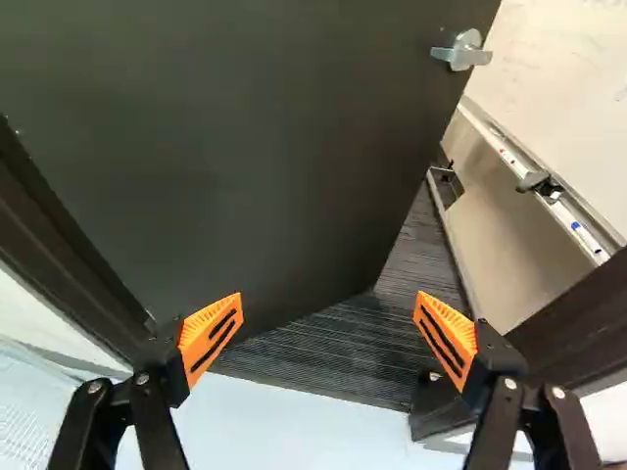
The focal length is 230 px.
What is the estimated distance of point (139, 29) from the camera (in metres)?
0.297

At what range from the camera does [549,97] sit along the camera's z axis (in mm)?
861

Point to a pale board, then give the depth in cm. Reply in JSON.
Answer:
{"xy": [578, 88], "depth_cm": 73.5}

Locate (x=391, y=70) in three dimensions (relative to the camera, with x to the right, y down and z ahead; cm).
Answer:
(14.6, -37.1, 48.8)

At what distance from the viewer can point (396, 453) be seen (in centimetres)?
80.2

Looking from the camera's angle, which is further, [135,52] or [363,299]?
[363,299]

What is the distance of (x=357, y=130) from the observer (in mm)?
552

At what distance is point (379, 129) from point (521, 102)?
930 millimetres

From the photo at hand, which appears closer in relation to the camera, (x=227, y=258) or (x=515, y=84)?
(x=227, y=258)

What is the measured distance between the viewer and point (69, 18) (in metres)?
0.258

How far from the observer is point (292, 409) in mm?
871

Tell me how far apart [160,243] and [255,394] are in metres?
0.698

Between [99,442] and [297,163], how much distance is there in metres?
0.528

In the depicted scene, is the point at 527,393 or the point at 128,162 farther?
the point at 128,162

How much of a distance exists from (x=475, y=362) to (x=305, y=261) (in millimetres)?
722

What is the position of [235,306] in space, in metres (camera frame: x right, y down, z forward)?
(-0.068, 0.048, 0.181)

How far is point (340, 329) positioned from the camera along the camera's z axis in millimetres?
1082

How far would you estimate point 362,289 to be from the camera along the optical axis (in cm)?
122.0
